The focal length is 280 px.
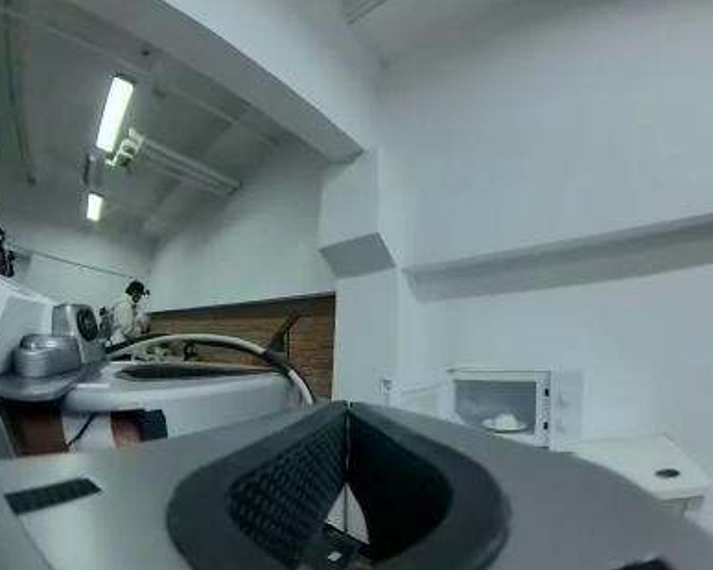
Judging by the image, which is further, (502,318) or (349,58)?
(349,58)

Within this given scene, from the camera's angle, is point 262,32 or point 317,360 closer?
point 262,32

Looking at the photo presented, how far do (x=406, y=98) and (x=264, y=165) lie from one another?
173.6 cm

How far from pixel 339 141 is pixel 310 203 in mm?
717

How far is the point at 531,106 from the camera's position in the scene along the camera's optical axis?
1060 mm

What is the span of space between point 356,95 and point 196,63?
926 mm

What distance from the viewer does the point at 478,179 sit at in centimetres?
119.1

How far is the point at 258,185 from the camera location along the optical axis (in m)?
2.675

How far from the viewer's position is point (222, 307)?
2.708m

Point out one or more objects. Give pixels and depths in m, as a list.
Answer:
- microwave (500,404): 0.863 m

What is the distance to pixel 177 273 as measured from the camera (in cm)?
378.2

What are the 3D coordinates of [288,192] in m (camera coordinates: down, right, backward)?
(-0.789, -0.588, -2.279)

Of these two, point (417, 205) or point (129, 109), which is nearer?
point (417, 205)

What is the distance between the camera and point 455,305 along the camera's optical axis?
4.339 feet

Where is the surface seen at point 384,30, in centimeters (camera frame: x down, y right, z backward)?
(-178.1, 19.9, -151.7)

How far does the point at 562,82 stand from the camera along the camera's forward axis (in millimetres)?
966

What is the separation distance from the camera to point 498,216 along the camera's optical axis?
1.105 m

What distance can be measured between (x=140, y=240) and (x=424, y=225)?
19.089ft
